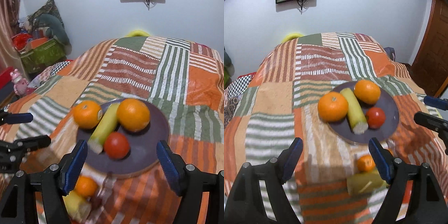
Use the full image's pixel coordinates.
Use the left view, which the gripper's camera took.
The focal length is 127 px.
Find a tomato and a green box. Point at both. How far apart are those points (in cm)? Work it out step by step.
Tomato: at (117, 145), depth ≈ 20.3 cm
Green box: at (43, 54), depth ≈ 112.6 cm
Offset across the image ≈ 111.1 cm
Depth offset = 112.6 - 20.3 = 92.3 cm
Straight-line distance = sqrt(offset across the image^2 + depth offset^2) = sqrt(111.1^2 + 92.3^2) = 144.4 cm
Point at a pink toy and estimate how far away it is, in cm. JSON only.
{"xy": [20, 83], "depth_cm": 70.7}
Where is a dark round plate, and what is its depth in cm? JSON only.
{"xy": [145, 156], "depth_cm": 21.3}
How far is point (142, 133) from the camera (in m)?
0.253
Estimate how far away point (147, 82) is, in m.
0.382
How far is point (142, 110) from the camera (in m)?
0.229
